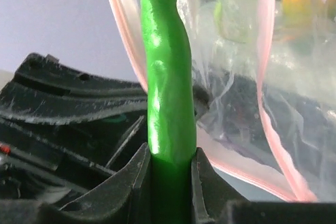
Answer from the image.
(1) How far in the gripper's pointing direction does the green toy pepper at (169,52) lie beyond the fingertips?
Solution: 0.7 in
